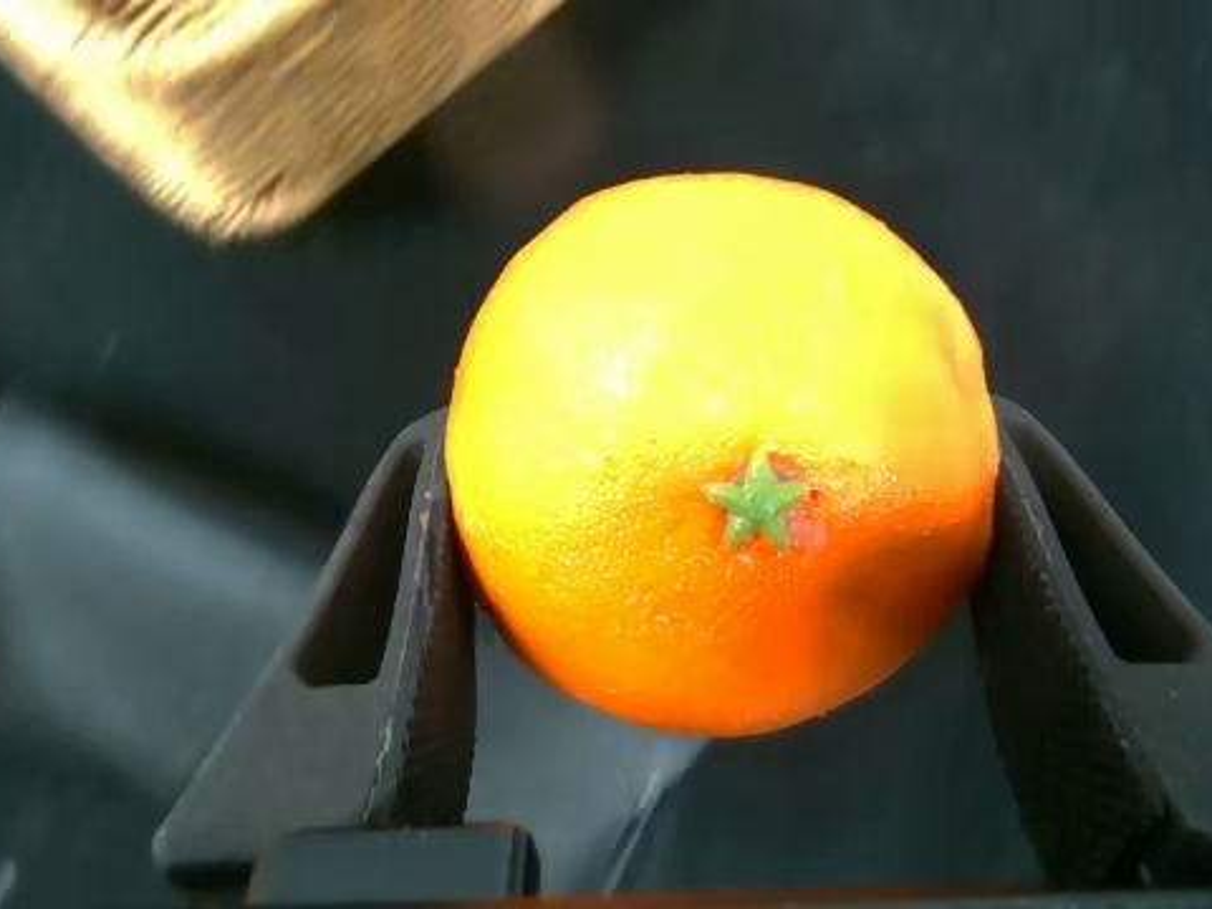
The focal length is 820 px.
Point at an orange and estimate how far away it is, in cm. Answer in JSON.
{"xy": [718, 455], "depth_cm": 8.0}
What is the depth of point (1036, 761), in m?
0.087
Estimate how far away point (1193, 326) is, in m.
0.269
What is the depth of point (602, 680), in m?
0.093
